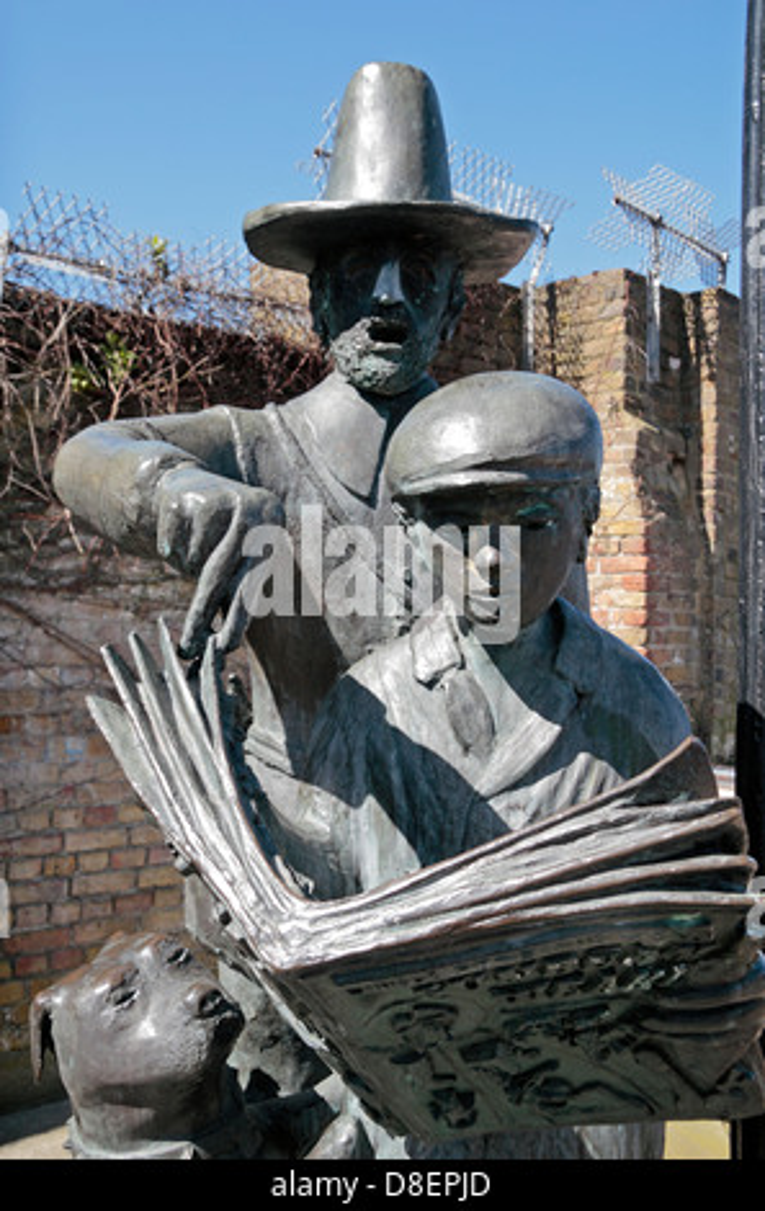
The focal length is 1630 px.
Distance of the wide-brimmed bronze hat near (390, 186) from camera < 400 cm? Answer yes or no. Yes
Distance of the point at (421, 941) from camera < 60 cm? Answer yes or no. No
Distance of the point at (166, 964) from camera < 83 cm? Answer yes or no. No
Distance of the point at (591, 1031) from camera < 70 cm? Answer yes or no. No
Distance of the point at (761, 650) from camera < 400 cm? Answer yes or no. Yes
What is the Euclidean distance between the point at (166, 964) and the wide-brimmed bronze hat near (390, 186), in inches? 36.5 in
